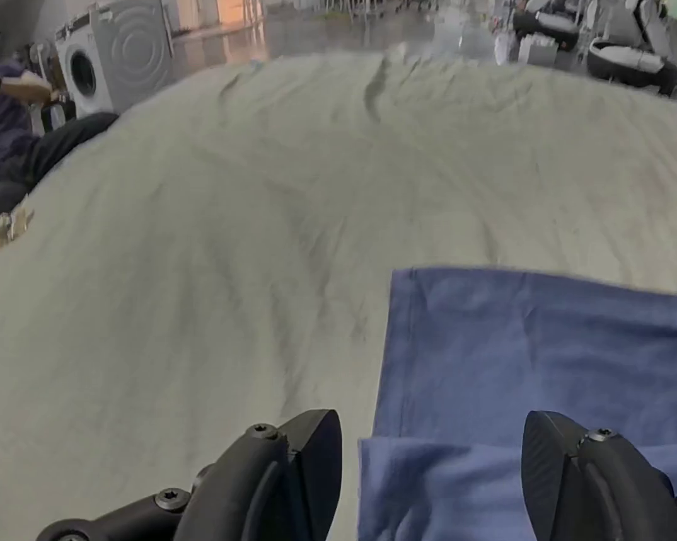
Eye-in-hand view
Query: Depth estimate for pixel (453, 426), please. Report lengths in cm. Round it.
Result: 19 centimeters
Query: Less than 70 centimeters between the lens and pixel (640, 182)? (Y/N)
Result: Y
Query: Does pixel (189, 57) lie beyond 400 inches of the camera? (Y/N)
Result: N
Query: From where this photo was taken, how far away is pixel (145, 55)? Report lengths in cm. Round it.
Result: 186 centimeters
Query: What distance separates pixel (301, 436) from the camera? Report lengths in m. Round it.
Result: 0.10 meters
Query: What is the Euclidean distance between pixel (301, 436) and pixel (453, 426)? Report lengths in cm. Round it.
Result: 13 centimeters
